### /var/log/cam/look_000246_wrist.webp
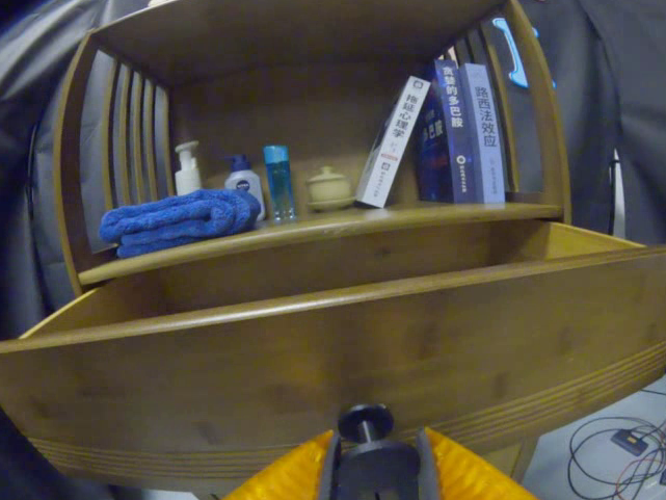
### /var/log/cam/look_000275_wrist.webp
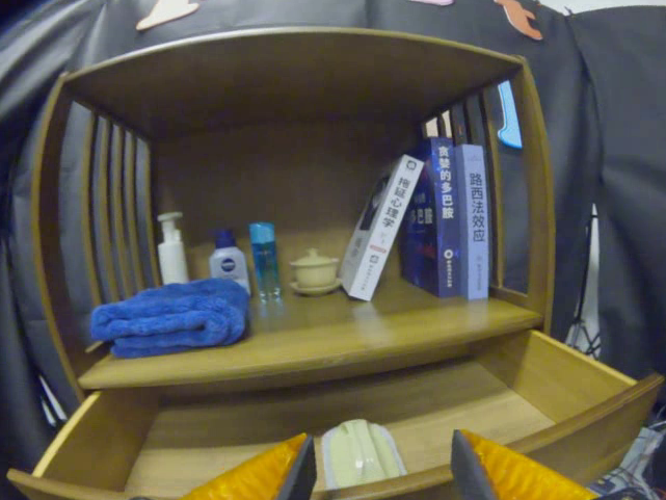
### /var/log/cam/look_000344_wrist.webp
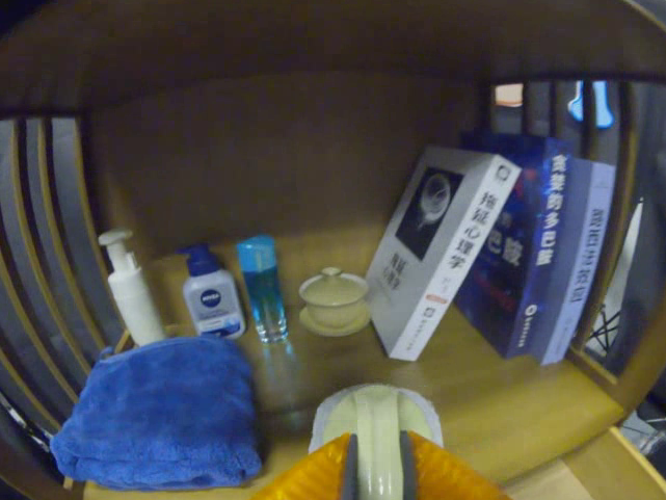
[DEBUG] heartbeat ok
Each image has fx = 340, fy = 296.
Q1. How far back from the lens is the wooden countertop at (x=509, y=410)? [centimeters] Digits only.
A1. 24.7

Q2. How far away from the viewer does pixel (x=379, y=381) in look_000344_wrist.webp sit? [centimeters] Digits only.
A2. 30.9

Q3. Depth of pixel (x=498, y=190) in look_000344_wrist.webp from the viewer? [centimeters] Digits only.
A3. 28.1

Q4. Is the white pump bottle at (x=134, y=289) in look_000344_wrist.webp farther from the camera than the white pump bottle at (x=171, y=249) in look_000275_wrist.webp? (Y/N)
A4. N.

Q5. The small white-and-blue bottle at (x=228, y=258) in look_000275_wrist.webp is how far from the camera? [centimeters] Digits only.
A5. 55.1

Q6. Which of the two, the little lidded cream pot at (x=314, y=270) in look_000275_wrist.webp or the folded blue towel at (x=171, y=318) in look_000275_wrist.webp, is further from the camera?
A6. little lidded cream pot

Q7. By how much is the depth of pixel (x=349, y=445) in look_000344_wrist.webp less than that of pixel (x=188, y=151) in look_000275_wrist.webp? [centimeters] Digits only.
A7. 48.5

